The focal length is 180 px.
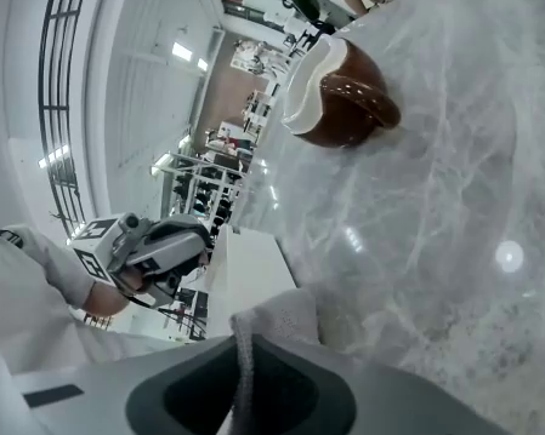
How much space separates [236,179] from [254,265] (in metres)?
2.935

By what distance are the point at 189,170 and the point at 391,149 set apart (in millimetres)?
2779

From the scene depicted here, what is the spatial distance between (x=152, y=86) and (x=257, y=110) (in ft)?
14.168

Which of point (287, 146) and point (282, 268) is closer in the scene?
point (282, 268)

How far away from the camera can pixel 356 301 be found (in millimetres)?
123

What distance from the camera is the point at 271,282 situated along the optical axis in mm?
184

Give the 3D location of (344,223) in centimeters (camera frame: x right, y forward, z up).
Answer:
(6.5, 16.6, -0.4)

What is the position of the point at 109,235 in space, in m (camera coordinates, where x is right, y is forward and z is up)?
(-0.199, 0.175, -0.016)

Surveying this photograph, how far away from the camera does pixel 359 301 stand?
12.1 cm

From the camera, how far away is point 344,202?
0.174 meters

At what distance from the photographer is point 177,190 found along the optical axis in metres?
2.870

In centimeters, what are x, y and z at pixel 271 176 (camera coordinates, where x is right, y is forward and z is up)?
(-0.2, 40.7, 9.1)

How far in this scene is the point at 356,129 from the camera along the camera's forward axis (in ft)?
0.487

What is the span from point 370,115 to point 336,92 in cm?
3.4

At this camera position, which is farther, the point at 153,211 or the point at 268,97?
the point at 268,97

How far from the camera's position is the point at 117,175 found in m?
2.476

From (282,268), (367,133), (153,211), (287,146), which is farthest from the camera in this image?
(153,211)

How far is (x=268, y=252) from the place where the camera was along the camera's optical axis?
232 millimetres

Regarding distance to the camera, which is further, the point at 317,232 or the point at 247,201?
the point at 247,201

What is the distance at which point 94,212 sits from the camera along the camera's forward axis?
226.6cm

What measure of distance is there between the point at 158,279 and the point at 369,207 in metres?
0.250

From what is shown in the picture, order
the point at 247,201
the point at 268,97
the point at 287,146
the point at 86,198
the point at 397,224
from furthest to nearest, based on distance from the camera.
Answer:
the point at 268,97
the point at 86,198
the point at 247,201
the point at 287,146
the point at 397,224
